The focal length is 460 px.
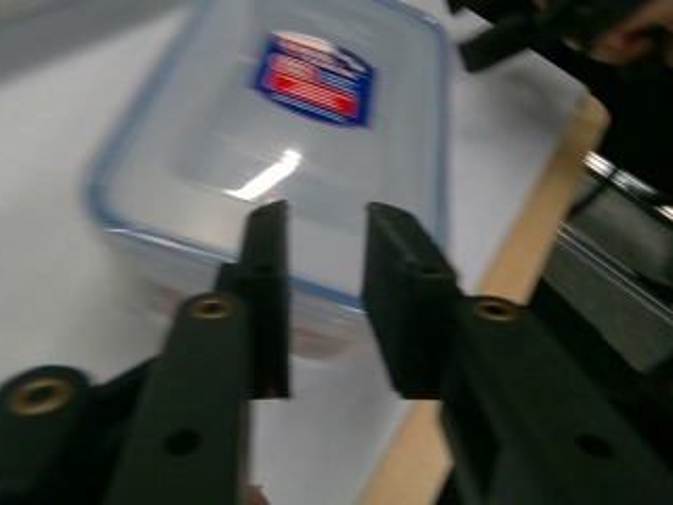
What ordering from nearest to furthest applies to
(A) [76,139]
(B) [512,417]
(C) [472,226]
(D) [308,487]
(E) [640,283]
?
(B) [512,417] < (D) [308,487] < (A) [76,139] < (C) [472,226] < (E) [640,283]

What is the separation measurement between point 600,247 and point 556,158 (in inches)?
46.61

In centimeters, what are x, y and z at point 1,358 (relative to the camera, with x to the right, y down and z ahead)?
(-12.6, 4.0, 16.0)

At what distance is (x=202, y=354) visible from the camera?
64 millimetres

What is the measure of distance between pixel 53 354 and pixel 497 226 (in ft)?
0.827

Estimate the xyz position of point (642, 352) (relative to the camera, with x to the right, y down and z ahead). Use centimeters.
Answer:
(76.9, 25.3, 121.7)

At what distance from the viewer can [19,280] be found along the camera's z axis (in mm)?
176

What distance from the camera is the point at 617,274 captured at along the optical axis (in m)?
1.351

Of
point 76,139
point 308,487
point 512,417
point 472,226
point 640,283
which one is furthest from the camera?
point 640,283

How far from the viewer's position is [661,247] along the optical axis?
1486 mm

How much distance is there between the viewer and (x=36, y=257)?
0.184 meters

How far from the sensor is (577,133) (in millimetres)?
394

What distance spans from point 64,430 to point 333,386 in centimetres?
15.5

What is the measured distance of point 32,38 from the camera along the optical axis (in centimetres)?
24.7

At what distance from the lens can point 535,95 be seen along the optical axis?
40.3 cm

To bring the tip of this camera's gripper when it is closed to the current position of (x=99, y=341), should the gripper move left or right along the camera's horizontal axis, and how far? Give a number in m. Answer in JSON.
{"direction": "left", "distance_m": 0.095}

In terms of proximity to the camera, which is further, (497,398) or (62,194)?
(62,194)

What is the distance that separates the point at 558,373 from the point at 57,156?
0.233 metres

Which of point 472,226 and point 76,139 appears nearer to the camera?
point 76,139

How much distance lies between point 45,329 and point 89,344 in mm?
18

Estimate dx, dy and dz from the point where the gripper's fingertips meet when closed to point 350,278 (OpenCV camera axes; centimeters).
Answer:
(0.6, 1.1, 11.5)

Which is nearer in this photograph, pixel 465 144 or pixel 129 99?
pixel 129 99

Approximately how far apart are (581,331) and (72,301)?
384mm

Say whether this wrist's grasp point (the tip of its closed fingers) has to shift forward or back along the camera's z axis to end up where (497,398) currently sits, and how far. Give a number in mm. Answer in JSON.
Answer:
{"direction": "back", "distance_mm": 50}

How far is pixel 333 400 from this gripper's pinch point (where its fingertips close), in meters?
0.104

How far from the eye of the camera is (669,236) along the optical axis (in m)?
1.537

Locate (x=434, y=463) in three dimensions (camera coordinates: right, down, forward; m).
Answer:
(0.041, 0.089, 0.196)
